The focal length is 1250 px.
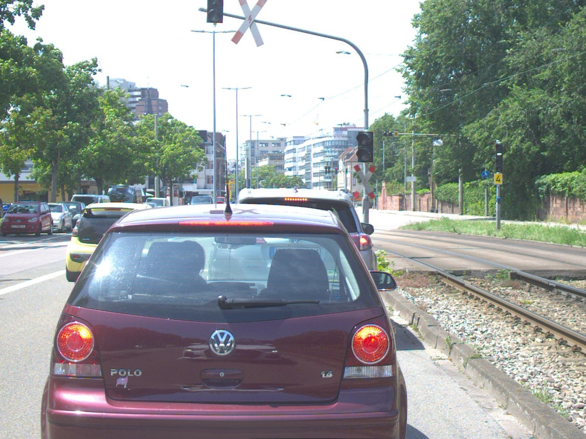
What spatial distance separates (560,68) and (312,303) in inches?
2474

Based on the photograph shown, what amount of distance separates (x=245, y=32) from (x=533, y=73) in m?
42.7

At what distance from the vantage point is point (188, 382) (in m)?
5.15

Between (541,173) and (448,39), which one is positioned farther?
(448,39)

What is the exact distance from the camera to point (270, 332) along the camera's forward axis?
5.19 m

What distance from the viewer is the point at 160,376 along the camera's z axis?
5181 mm

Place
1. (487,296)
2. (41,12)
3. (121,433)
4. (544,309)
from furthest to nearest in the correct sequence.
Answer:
(41,12)
(487,296)
(544,309)
(121,433)

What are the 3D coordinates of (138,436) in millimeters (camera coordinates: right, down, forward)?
(-626, 878, 5092)

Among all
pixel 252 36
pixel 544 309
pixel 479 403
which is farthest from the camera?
pixel 252 36

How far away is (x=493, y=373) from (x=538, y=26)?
2723 inches

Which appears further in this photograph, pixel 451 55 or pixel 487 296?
pixel 451 55

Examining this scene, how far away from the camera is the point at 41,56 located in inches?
2129

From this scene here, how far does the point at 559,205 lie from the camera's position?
67379 millimetres

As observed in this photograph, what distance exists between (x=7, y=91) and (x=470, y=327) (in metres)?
37.9

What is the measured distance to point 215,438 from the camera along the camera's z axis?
204 inches

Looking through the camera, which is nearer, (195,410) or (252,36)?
(195,410)

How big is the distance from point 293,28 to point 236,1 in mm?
1509

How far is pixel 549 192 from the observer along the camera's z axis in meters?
68.6

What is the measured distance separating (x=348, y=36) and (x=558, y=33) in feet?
139

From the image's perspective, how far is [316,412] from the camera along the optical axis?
17.0 feet

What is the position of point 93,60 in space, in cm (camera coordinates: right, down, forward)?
(-1157, -920, 7268)

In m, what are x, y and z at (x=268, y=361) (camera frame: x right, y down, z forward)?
(-0.10, 0.59, 5.20)

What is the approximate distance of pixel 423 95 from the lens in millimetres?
77665
